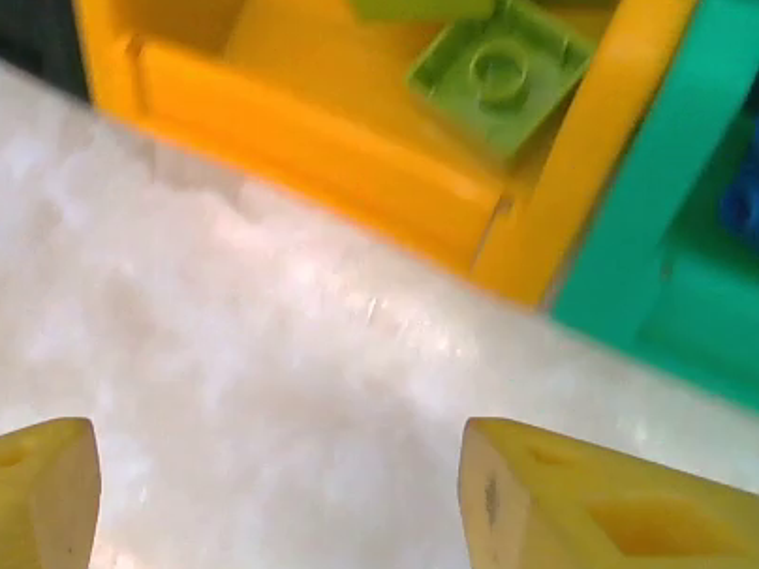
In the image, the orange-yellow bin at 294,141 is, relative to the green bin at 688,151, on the left.
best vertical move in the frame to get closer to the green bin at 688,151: up
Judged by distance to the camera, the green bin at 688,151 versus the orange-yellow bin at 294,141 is closer.
